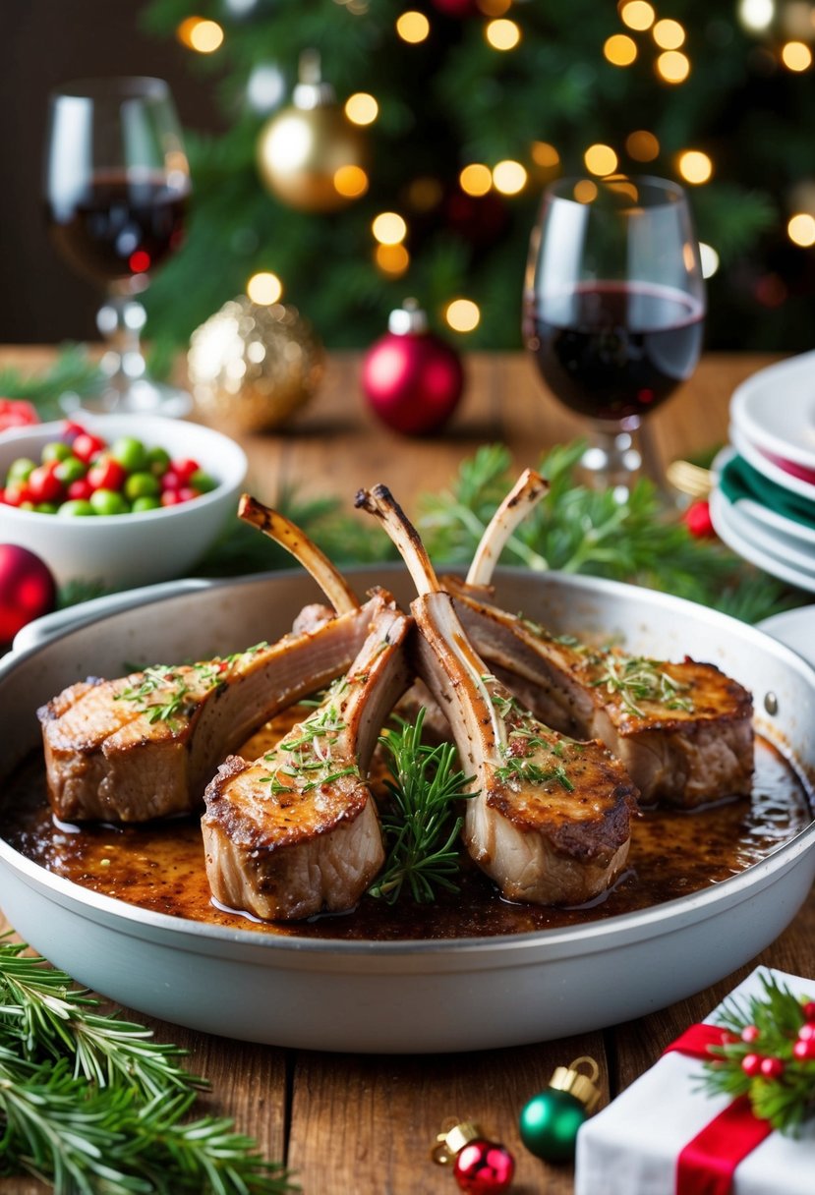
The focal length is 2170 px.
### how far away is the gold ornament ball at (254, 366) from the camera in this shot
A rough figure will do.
4 feet

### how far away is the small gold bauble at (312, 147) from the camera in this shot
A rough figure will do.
4 feet

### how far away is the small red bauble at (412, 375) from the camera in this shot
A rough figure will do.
4 feet

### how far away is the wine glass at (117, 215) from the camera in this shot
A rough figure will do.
4 feet

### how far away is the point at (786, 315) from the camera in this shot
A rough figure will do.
5 feet

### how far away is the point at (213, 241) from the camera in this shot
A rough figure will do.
5 feet

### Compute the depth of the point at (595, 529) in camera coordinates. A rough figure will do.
3 feet

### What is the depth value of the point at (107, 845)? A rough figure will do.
3 feet

